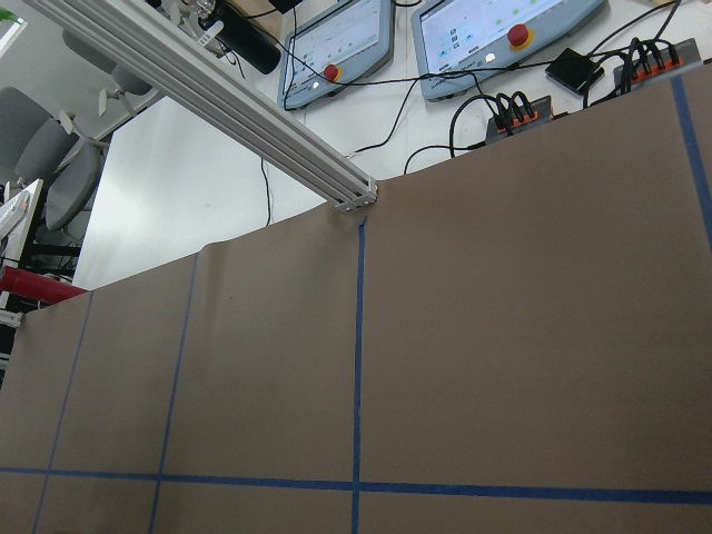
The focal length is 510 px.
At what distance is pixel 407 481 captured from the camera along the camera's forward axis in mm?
560

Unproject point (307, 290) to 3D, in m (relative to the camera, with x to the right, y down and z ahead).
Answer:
(-0.073, 0.038, 0.756)

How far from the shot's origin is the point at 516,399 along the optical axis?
517 millimetres

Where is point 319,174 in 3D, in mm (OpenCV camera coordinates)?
(-48, -118, 664)

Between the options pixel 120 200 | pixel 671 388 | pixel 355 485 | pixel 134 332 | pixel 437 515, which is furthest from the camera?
pixel 120 200

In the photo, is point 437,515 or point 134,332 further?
point 134,332

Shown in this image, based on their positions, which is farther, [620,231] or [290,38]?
[290,38]

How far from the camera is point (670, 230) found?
1.577 ft

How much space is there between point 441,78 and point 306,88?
34.5cm

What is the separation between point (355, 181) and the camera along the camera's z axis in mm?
687

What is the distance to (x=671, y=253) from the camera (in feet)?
1.553

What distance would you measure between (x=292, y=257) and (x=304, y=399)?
226 millimetres

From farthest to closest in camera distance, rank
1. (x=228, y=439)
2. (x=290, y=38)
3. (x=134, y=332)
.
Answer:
1. (x=290, y=38)
2. (x=134, y=332)
3. (x=228, y=439)

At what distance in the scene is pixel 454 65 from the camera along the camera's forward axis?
2.724 feet

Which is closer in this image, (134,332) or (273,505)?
(273,505)

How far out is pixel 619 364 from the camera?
47.0 centimetres

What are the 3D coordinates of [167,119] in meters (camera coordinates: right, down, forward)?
(-0.565, -0.434, 1.530)

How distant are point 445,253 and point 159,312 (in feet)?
2.036

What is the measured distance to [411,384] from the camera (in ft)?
1.959

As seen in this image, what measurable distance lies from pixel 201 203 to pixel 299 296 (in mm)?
591

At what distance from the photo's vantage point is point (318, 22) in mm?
1129

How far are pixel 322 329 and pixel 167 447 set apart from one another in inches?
14.08

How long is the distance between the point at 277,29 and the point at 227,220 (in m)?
0.498
